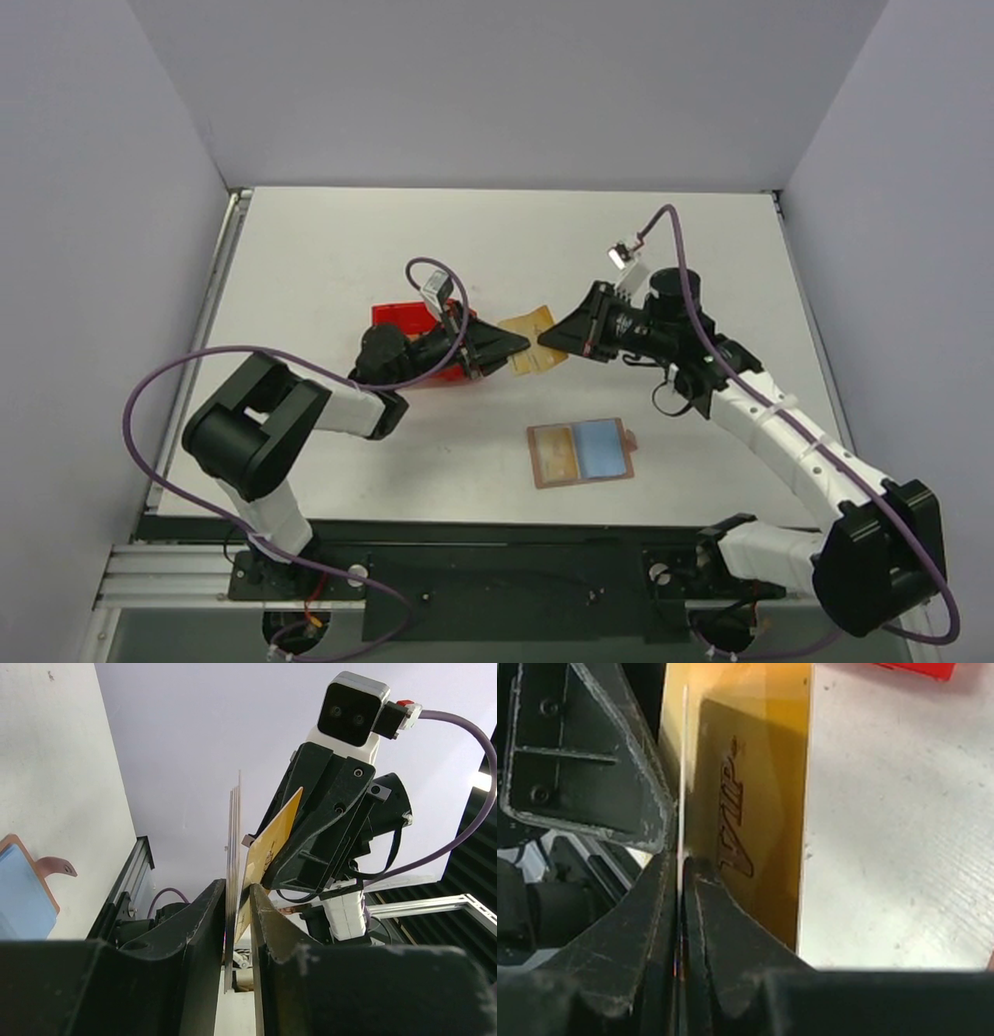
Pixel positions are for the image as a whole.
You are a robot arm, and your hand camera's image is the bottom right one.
- camera proximity the thin gold-yellow rectangular card @ (755, 801) vs the surface at (886, 985): the surface at (886, 985)
- depth to the surface at (923, 732): 0.350m
- the surface at (521, 836) distance from lens: 0.352m
- farther target (the surface at (614, 986), the surface at (726, 731)): the surface at (726, 731)
- the surface at (692, 758) distance from lens: 0.143m
